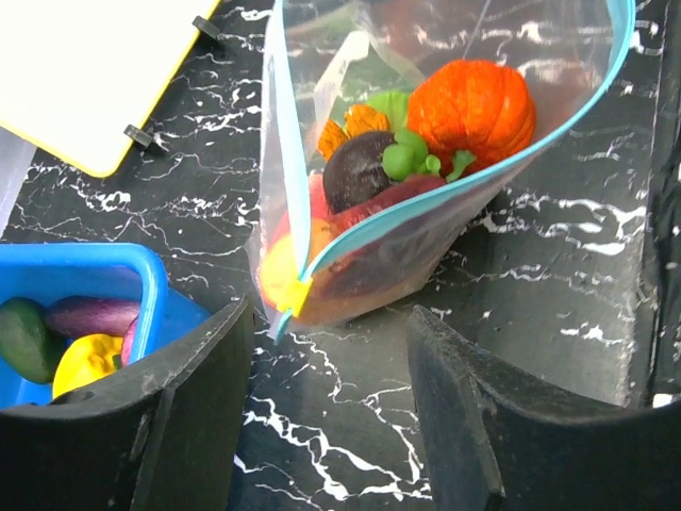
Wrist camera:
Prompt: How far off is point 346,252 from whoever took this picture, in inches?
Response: 6.5 inches.

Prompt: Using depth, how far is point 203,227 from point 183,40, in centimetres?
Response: 22.5 centimetres.

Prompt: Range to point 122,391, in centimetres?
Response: 7.9 centimetres.

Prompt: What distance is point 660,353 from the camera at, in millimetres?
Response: 308 millimetres.

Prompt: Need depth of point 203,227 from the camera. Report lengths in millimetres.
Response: 471 millimetres.

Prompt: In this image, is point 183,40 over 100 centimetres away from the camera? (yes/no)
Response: No.

